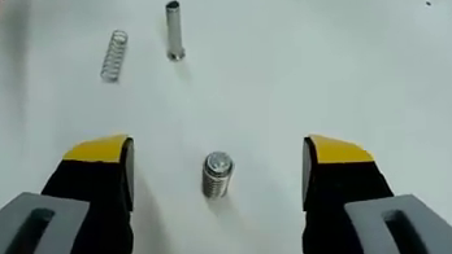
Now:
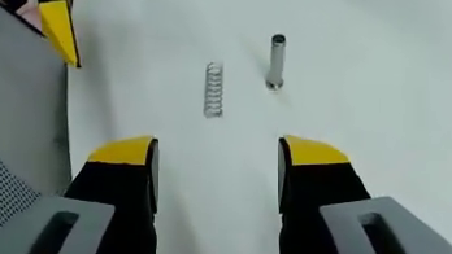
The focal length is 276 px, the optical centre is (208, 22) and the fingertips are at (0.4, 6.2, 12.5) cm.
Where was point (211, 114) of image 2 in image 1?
[107, 79]
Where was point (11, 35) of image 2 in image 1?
out of view
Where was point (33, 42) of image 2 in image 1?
out of view
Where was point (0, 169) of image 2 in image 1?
out of view
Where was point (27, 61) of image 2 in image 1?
out of view
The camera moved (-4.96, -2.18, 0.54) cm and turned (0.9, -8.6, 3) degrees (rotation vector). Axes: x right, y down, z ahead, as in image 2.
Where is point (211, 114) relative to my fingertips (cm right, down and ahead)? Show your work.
In image 1: (107, 79)
Lens distortion: too large to triangulate
Depth by eye ≈ 22.8 cm
Right of the camera ≈ 0.2 cm
Down from the camera ≈ 7.9 cm
Offset = (right, down, depth) - fingertips = (0.2, 7.9, 22.8) - (0.4, 6.2, 12.5) = (-0.2, 1.7, 10.3) cm
Would closing now pinch that exact spot? no
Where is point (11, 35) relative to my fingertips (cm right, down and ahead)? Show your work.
In image 1: out of view, so can't triangulate
Depth by eye ≈ 23.9 cm
Right of the camera ≈ -21.1 cm
Down from the camera ≈ 1.4 cm
Offset = (right, down, depth) - fingertips = (-21.1, 1.4, 23.9) - (0.4, 6.2, 12.5) = (-21.5, -4.8, 11.4) cm
Would closing now pinch that exact spot? no
